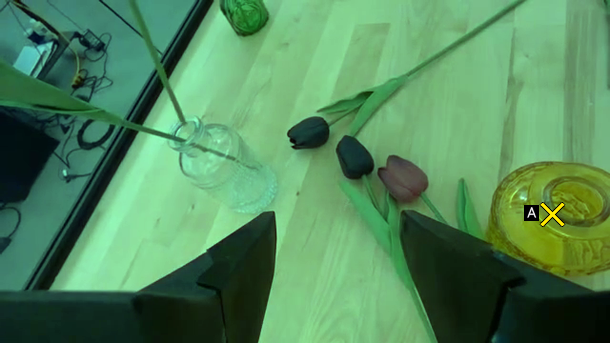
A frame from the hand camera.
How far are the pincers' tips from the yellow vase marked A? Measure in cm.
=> 15.8
